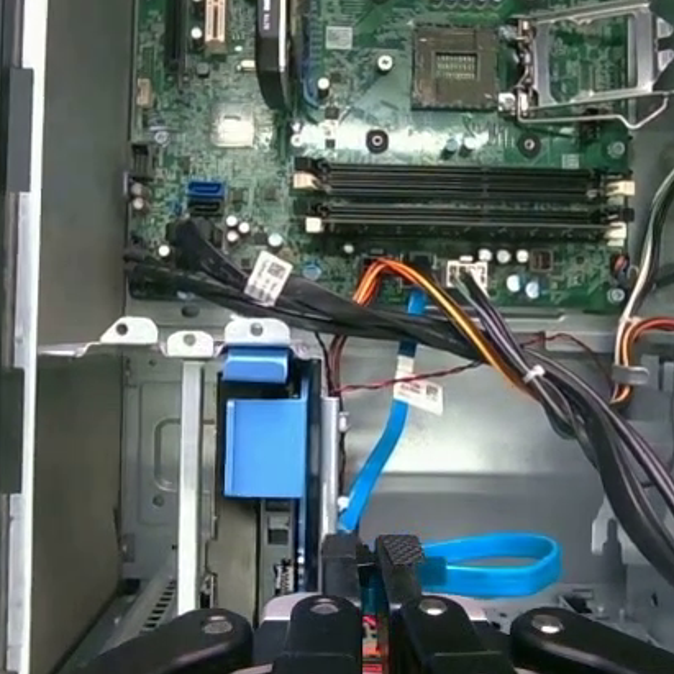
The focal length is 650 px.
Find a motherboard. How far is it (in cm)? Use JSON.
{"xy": [332, 59], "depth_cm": 32.0}
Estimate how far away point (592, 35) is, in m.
0.319
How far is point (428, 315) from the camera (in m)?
0.275
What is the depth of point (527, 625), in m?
0.108
